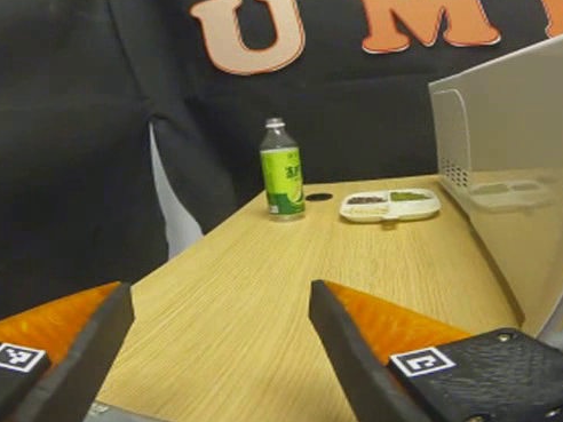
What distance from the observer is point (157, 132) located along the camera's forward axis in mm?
991

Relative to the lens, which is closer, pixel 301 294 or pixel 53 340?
pixel 53 340

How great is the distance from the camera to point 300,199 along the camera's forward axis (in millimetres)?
601

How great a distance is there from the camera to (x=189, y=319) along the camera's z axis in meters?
0.318

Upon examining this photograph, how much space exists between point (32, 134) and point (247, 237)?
515mm

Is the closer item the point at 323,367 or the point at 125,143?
the point at 323,367

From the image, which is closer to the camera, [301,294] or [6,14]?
[301,294]

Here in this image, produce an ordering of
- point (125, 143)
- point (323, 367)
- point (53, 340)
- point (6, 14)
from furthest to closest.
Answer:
point (125, 143) > point (6, 14) > point (323, 367) > point (53, 340)

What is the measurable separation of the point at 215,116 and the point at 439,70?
0.632 meters

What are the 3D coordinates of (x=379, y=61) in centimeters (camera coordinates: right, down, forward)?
(26.0, -40.9, 82.3)

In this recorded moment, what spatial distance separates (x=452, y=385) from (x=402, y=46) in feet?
3.033

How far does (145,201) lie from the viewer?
100.6 cm

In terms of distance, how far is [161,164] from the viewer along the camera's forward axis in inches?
40.72

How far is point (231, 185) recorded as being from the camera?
1.080 m

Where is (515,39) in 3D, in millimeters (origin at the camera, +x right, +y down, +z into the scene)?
(644, -450, 713)

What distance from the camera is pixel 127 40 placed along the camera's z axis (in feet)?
2.910

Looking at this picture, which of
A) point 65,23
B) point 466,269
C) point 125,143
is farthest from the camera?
point 125,143

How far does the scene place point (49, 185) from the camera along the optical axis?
66.6 cm

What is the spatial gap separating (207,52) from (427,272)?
0.874m

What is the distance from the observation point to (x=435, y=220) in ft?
1.697

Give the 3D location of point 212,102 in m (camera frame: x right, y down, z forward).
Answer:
(-0.190, -0.345, 0.968)

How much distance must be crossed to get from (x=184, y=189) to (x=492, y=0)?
3.519 feet

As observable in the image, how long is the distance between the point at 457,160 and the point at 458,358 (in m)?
0.483
